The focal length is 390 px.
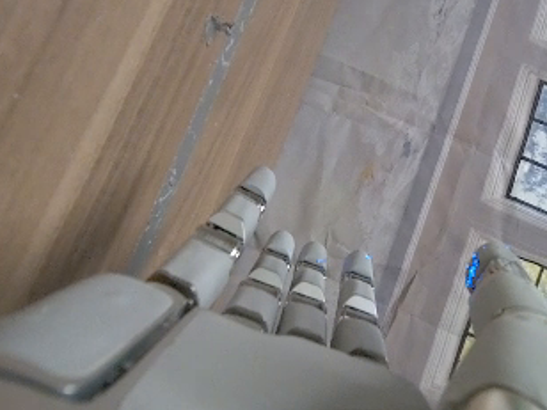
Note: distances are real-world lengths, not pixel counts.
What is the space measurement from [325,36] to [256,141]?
0.813 ft

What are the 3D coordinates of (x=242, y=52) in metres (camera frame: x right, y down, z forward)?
(-0.019, -0.096, 0.289)

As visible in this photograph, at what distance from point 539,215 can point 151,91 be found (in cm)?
48.1

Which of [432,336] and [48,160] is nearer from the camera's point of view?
[48,160]

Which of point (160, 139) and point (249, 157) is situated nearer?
point (160, 139)

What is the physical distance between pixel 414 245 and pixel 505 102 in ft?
0.739

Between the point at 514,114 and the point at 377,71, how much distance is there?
19.2 cm

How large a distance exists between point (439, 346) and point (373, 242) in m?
0.142

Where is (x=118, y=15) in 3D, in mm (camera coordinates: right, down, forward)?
(-55, -63, 162)

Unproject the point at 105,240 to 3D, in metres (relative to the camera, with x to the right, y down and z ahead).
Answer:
(-0.078, 0.017, 0.200)

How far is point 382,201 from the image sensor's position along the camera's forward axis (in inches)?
19.44

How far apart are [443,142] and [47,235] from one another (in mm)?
469

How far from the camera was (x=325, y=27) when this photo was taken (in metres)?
0.546

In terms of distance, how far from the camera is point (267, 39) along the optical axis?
0.332 meters

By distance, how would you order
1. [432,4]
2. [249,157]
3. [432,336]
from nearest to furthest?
1. [249,157]
2. [432,336]
3. [432,4]

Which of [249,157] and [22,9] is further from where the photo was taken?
[249,157]

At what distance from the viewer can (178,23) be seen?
0.665 feet

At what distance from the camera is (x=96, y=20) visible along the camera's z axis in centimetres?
15.3

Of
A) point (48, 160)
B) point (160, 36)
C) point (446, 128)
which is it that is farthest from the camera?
point (446, 128)

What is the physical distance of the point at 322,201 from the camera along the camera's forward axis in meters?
0.505

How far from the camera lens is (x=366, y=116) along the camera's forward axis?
53.0 cm

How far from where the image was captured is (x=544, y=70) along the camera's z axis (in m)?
0.515

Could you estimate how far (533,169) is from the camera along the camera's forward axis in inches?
18.93
